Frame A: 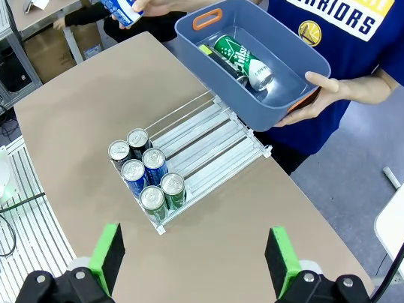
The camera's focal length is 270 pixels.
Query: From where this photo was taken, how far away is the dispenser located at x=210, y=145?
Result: ~0.76 m.
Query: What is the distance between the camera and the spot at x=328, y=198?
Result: ~1.69 m.
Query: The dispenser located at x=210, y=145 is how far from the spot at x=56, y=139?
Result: ~0.48 m.
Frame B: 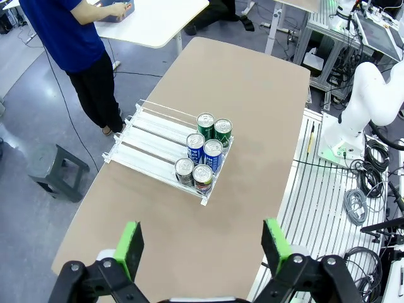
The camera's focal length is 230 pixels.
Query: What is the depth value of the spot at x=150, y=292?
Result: ~0.56 m.
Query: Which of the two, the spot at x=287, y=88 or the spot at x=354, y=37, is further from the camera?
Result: The spot at x=354, y=37.
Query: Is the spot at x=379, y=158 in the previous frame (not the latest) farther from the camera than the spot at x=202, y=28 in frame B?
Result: No.
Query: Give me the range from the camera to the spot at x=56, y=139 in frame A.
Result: ~0.76 m.
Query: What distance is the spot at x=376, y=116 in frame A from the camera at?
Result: ~1.99 m.
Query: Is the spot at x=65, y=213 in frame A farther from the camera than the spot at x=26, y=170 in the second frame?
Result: No.
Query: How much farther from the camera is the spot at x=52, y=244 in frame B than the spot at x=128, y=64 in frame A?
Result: 0.50 m.
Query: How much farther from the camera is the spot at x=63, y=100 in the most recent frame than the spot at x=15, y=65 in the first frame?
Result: 0.34 m.
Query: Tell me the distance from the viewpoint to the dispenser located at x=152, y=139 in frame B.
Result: ~0.77 m.
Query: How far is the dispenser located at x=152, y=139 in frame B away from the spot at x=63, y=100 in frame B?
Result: ~1.91 m.
